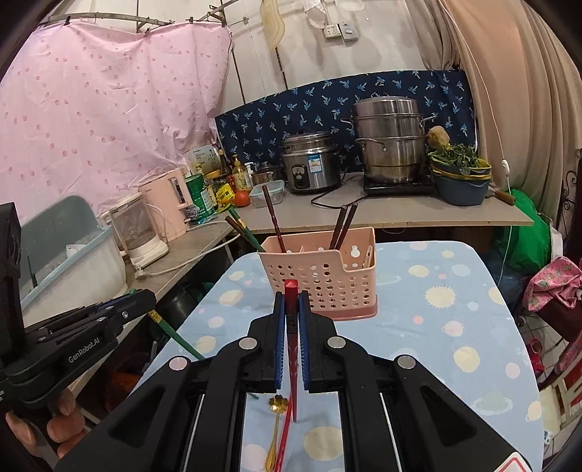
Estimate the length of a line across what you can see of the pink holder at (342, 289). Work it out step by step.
Physical span ~ 17.8 cm
Edge pixels: (269, 281), (375, 272)
Apparent span = sqrt((375 - 269)**2 + (281 - 272)**2) = 106 px
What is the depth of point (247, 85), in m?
1.117
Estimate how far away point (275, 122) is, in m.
1.112
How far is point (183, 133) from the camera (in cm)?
99.5
